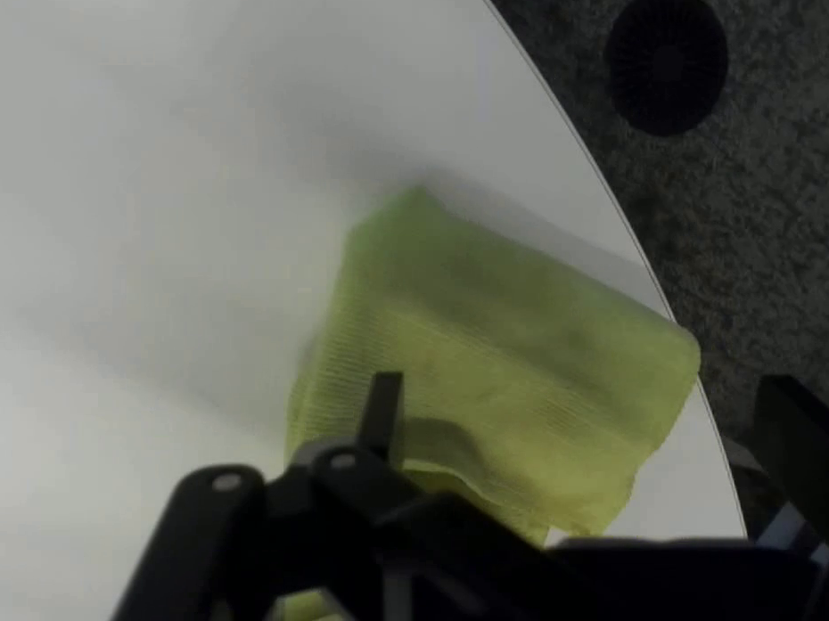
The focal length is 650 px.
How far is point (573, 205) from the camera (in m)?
0.249
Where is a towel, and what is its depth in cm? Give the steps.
Pixel: (547, 370)
Edge pixels: (328, 311), (665, 436)
Apparent span = √((665 - 328)² + (436 - 311)²) = 359 px
Real span ≈ 13.0 cm
Depth = focal length · real span / apparent span = 650 · 13.0 / 359 = 23.5 cm
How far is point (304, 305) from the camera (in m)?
0.230
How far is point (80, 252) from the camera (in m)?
0.206
